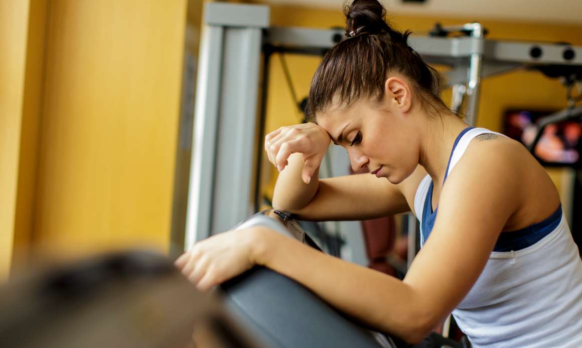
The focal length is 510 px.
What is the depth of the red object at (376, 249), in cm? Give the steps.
Edge pixels: (380, 217), (390, 274)
Actual span ≈ 22.5 cm
Apparent span = √((390 − 380)² + (274 − 217)²) = 58 px
Distance from the camera = focal length × actual span / apparent span = 510 × 22.5 / 58 = 197.8 cm
